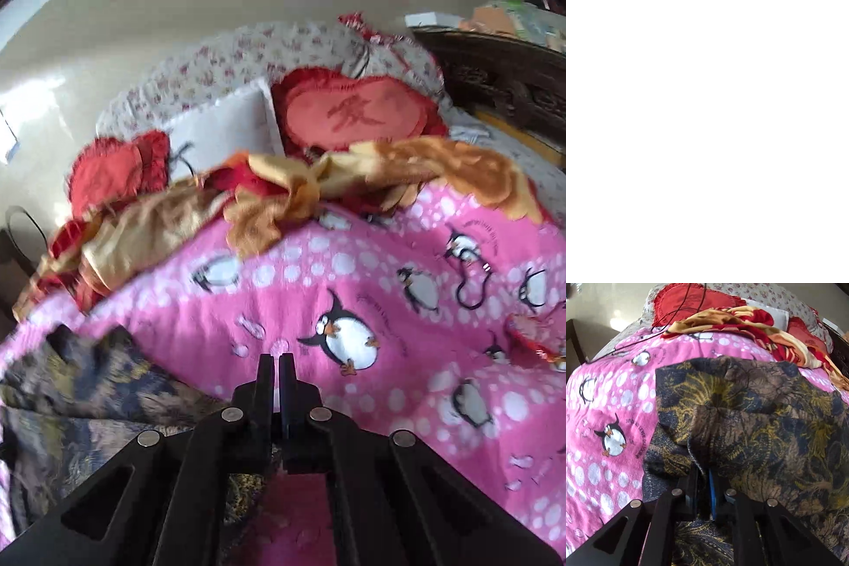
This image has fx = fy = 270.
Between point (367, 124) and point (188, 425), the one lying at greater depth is point (367, 124).
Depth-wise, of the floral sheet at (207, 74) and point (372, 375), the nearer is point (372, 375).
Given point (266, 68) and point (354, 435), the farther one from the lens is point (266, 68).
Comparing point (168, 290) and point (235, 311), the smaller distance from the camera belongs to point (235, 311).
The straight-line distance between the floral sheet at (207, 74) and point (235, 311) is 28 inches.
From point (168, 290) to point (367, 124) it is 21 inches.
